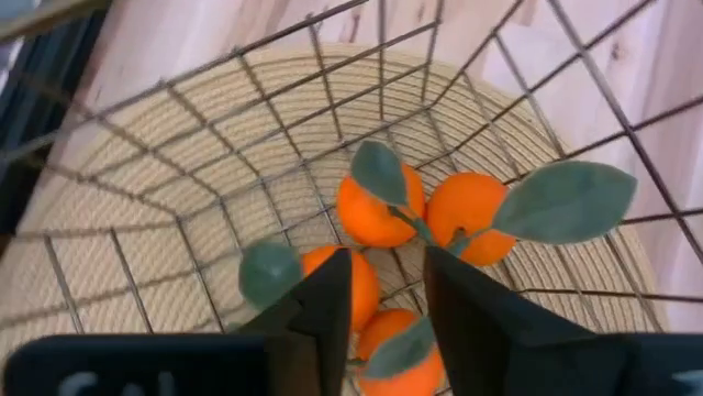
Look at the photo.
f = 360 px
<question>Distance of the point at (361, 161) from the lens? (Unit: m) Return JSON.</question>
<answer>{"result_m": 0.163}</answer>
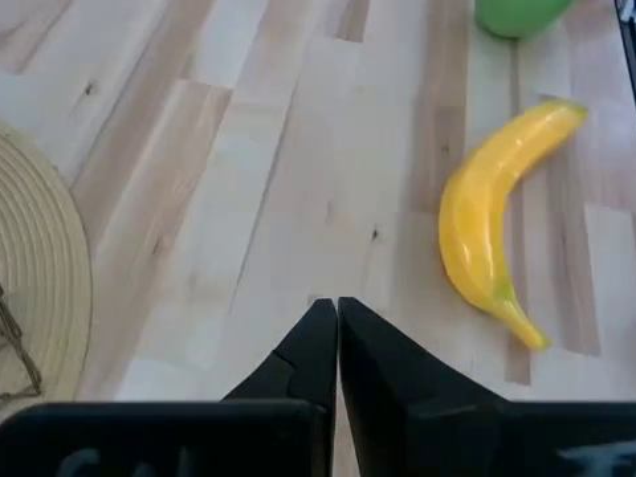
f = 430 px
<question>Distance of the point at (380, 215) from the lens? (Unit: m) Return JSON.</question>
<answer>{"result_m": 0.286}</answer>
